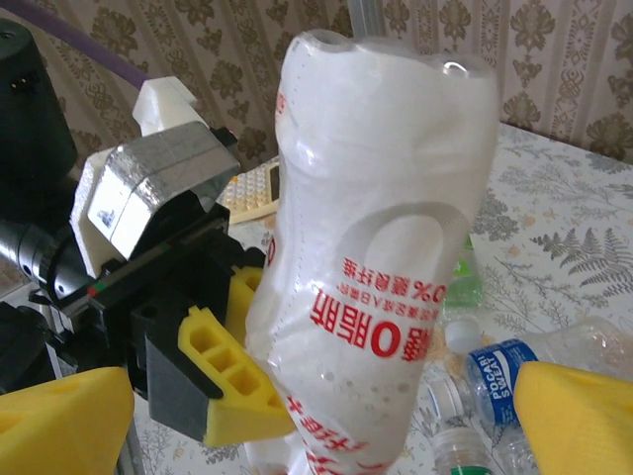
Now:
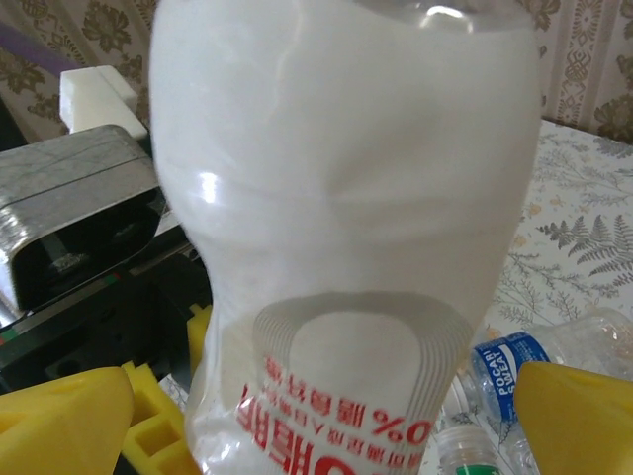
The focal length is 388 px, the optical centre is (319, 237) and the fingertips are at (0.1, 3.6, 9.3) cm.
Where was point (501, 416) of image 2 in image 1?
[495, 419]
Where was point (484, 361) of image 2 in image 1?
[478, 366]
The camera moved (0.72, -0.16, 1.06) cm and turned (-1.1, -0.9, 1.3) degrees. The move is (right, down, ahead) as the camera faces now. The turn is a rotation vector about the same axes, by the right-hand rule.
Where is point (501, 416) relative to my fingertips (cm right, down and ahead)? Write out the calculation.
Same point in image 1: (495, 419)
Lens distortion: small
Corrected for the turn = (495, 419) rotated by (1.1, 0.9, -1.3) degrees = (505, 407)
Shift in y = 407 - 416 = -9 px, too small to triangulate
Depth ≈ 29.5 cm
Right of the camera ≈ 14.1 cm
Down from the camera ≈ 13.8 cm
Offset = (right, down, depth) - fingertips = (14.1, 13.8, 29.5) - (0.1, 3.6, 9.3) = (14.0, 10.2, 20.2) cm
If I closed now, would that point be between the fingertips? no
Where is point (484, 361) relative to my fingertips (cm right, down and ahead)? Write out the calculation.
Same point in image 1: (478, 366)
Lens distortion: small
Corrected for the turn = (478, 366) rotated by (1.1, 0.9, -1.3) degrees = (487, 355)
Shift in y = 355 - 361 = -6 px, too small to triangulate
Depth ≈ 30.7 cm
Right of the camera ≈ 13.2 cm
Down from the camera ≈ 10.0 cm
Offset = (right, down, depth) - fingertips = (13.2, 10.0, 30.7) - (0.1, 3.6, 9.3) = (13.1, 6.4, 21.4) cm
If I closed now, would that point be between the fingertips? no
